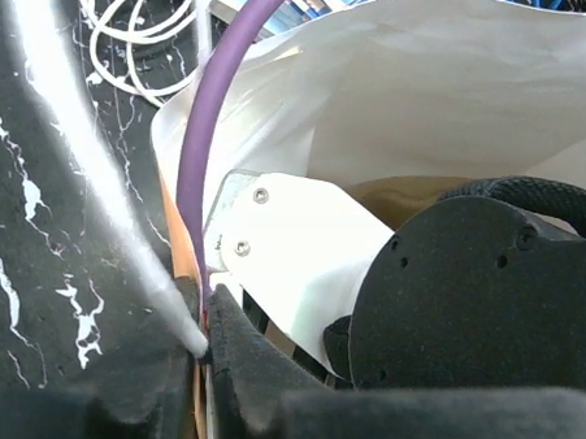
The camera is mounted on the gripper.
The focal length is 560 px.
Question: Any idea how far point column 312, row 3 is from point column 461, row 303?
A) 7.8 centimeters
B) 15.3 centimeters
C) 4.0 centimeters
D) 29.9 centimeters
Answer: D)

Question: How much further away from here is point column 74, row 57 than point column 461, row 303?
A) 27.6 centimeters
B) 16.3 centimeters
Answer: A)

Question: Camera distance of point column 458, row 251?
A) 11.8 centimeters
B) 21.1 centimeters
C) 37.5 centimeters
Answer: A)

Question: What is the depth value of point column 85, row 220?
A) 37.4 centimeters
B) 9.1 centimeters
C) 18.4 centimeters
D) 4.5 centimeters
Answer: A)

Question: Guess how far point column 14, row 264 is from the lens.
A) 171.6 centimeters
B) 78.1 centimeters
C) 35.6 centimeters
Answer: C)

Question: Estimate depth: point column 312, row 3.
A) 17.4 centimeters
B) 78.2 centimeters
C) 36.9 centimeters
D) 165.8 centimeters
Answer: C)

Question: Depth reading at point column 187, row 68?
A) 4.1 centimeters
B) 19.1 centimeters
C) 8.9 centimeters
D) 41.1 centimeters
Answer: D)

